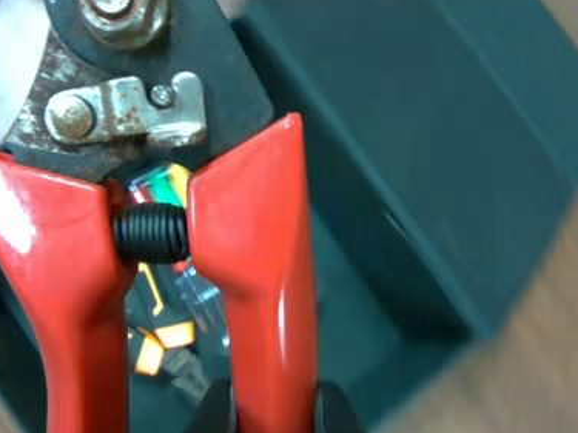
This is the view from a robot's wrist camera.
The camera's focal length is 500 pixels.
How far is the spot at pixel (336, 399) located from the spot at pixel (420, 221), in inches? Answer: 6.7 inches.
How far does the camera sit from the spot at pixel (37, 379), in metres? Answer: 0.233 metres.
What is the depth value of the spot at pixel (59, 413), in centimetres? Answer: 8.5 centimetres.
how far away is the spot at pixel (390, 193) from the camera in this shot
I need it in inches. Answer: 9.4 inches.
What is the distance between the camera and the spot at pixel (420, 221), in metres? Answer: 0.242 metres.
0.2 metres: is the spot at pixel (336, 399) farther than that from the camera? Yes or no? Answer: No.
